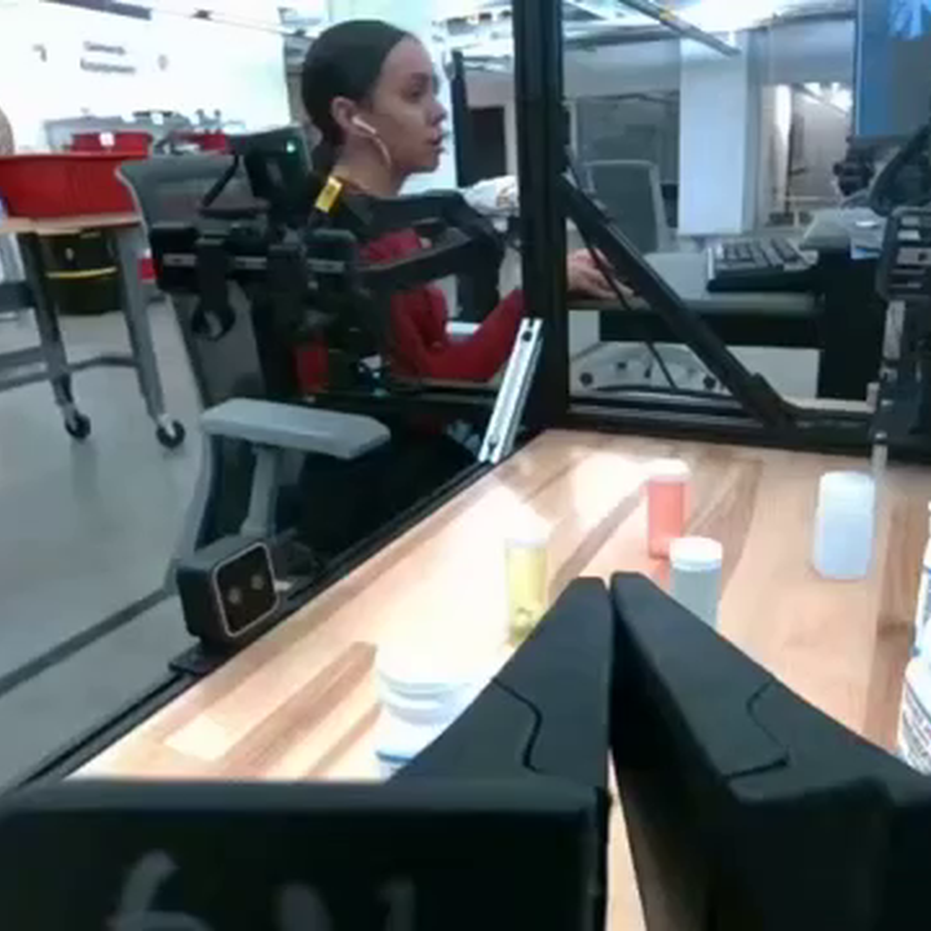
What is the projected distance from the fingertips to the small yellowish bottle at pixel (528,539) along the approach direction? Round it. Approx. 13 in.
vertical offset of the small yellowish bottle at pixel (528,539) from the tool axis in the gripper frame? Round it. 5 in down.
